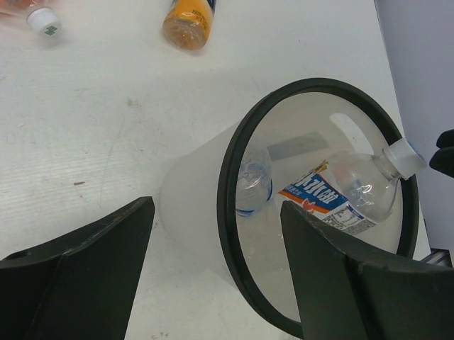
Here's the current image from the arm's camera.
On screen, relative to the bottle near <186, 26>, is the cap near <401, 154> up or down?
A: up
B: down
B
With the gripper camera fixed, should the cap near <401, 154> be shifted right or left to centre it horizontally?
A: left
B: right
A
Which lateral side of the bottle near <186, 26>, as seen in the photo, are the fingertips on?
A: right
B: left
A
